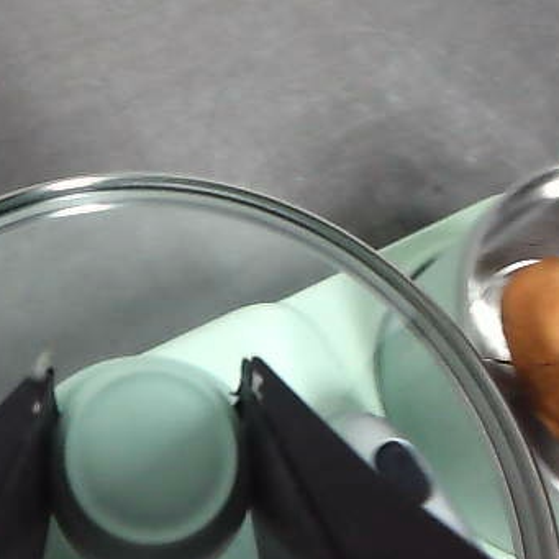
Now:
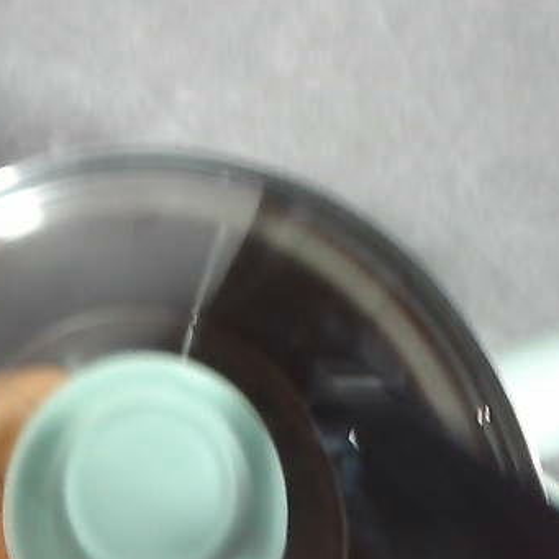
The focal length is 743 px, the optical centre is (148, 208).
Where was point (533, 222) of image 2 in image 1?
out of view
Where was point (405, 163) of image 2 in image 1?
out of view
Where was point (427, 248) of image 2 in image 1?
out of view
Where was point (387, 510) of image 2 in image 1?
on the gripper
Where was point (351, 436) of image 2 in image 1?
on the gripper
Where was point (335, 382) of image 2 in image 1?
on the gripper
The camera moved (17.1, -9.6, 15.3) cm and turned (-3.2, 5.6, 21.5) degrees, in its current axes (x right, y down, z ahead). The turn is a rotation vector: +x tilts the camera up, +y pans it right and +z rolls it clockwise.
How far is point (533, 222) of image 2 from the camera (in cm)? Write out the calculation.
Same point in image 1: out of view, so can't triangulate
Depth by eye ≈ 33.0 cm
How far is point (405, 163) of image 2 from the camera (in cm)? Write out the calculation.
Same point in image 1: out of view, so can't triangulate
Depth by eye ≈ 34.0 cm
